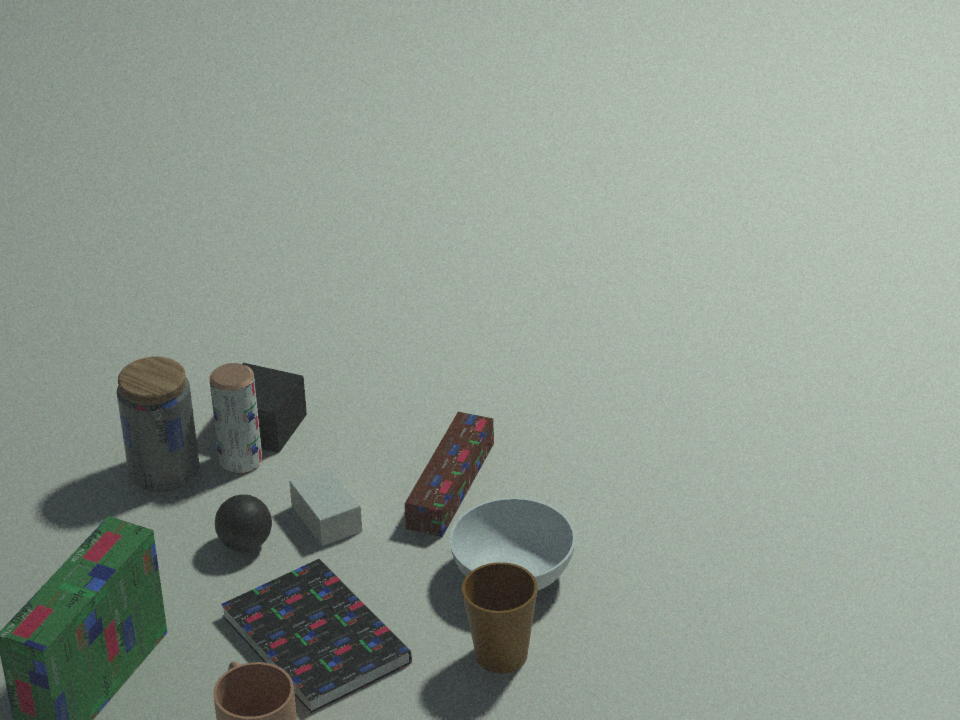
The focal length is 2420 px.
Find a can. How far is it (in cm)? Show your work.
Pixel: (236, 417)
Edge pixels: (230, 363), (242, 472)
Size in pixels = √((242 − 230)² + (472 − 363)²) = 110 px
True size ≈ 14.0 cm
Depth = focal length × true size / size in pixels = 2420 × 14.0 / 110 = 308.0 cm
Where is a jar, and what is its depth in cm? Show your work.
Pixel: (157, 423)
Edge pixels: (149, 357), (165, 490)
Size in pixels = √((165 − 149)² + (490 − 357)²) = 134 px
True size ≈ 16.4 cm
Depth = focal length × true size / size in pixels = 2420 × 16.4 / 134 = 296.2 cm
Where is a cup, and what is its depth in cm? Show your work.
Pixel: (500, 614)
Edge pixels: (499, 562), (499, 672)
Size in pixels = 672 − 562 = 110 px
True size ≈ 12.0 cm
Depth = focal length × true size / size in pixels = 2420 × 12.0 / 110 = 264.0 cm
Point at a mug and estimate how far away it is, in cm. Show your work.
Pixel: (254, 693)
Edge pixels: (214, 690), (293, 690)
Size in pixels = 293 − 214 = 79 px
True size ≈ 8.2 cm
Depth = focal length × true size / size in pixels = 2420 × 8.2 / 79 = 251.2 cm
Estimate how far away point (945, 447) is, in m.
2.943
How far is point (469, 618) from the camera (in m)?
2.615
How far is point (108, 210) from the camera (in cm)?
341.9
